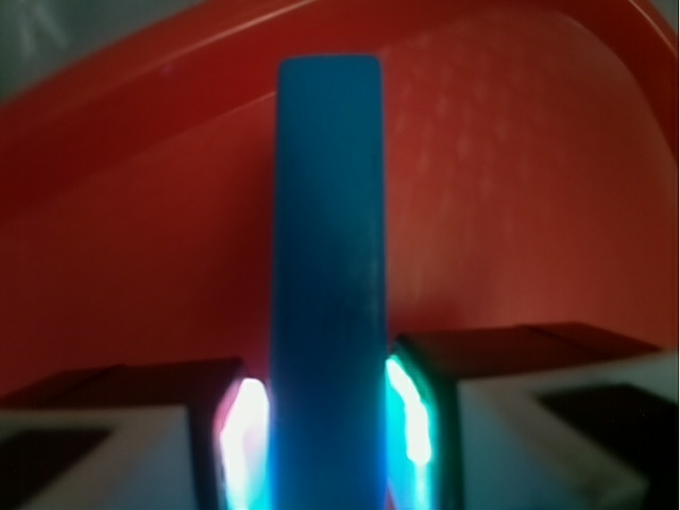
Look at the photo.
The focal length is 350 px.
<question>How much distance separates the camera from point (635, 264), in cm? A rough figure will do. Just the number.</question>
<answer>10</answer>
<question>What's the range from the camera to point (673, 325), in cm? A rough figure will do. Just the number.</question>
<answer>10</answer>
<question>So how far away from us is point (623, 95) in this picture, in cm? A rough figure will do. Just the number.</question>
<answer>11</answer>
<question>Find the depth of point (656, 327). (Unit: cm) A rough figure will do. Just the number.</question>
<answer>10</answer>
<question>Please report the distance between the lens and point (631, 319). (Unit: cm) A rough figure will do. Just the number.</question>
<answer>10</answer>
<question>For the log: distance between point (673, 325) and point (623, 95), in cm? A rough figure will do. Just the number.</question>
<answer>8</answer>
